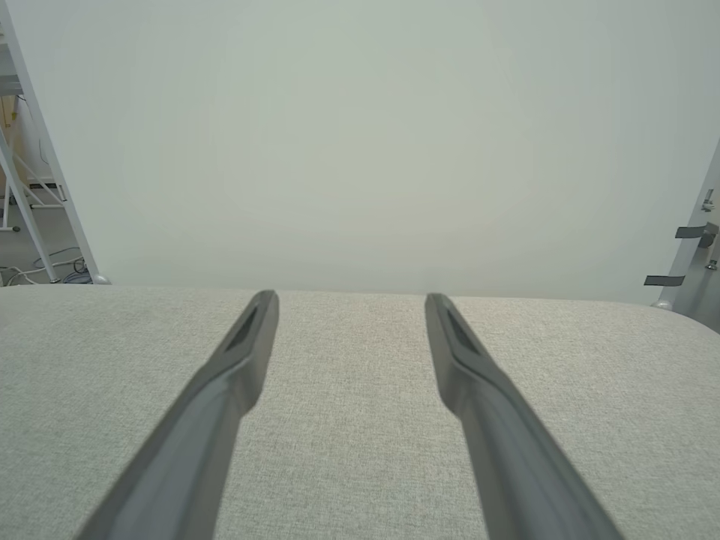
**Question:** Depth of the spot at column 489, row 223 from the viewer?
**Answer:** 66.4 cm

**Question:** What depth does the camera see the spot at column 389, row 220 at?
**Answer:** 68.0 cm

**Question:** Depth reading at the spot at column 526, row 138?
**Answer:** 59.2 cm

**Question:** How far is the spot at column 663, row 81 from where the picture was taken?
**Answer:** 53.6 cm

